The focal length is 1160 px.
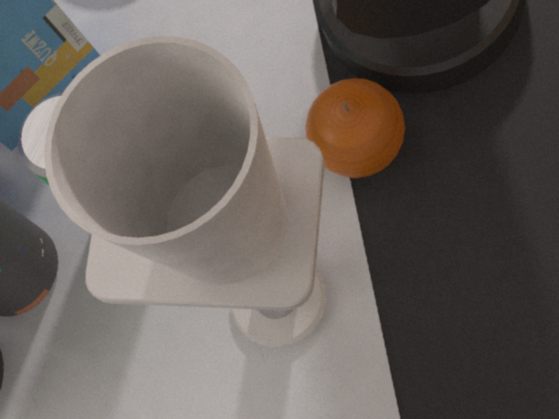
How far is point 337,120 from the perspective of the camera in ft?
2.31

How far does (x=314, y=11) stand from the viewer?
0.80 metres

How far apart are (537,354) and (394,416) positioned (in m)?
0.09

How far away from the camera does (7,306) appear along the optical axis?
0.75 metres

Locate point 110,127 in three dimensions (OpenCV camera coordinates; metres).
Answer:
(-0.075, -0.037, 0.518)

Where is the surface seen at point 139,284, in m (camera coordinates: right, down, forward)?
(-0.070, 0.037, 0.577)

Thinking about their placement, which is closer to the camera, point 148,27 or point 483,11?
point 483,11

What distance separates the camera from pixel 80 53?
2.617 ft

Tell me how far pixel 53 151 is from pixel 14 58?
28.9 centimetres

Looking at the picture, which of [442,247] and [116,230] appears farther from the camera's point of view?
[442,247]

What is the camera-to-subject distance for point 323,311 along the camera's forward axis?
0.72m

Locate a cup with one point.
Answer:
(169, 160)

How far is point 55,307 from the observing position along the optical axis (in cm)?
76.9

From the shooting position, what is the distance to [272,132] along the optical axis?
0.77 meters

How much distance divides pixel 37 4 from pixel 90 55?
0.08 meters

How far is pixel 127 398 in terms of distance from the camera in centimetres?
73.7

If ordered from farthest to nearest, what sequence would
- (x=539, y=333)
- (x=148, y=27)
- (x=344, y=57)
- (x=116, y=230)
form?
1. (x=148, y=27)
2. (x=344, y=57)
3. (x=539, y=333)
4. (x=116, y=230)

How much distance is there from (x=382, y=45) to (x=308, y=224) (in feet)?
0.69
